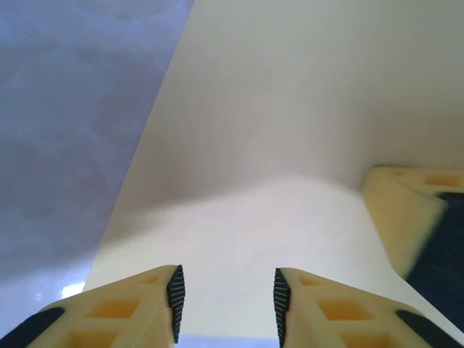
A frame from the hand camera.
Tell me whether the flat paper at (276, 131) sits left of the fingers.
no
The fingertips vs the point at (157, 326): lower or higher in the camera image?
In the camera image, the fingertips appear higher than the point at (157, 326).
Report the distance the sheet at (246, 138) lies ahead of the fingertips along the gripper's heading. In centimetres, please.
Still 4.5 centimetres.
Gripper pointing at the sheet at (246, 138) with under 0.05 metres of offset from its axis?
yes
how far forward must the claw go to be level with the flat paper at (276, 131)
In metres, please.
Around 0.051 metres forward.
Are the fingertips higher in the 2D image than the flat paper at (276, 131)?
No.
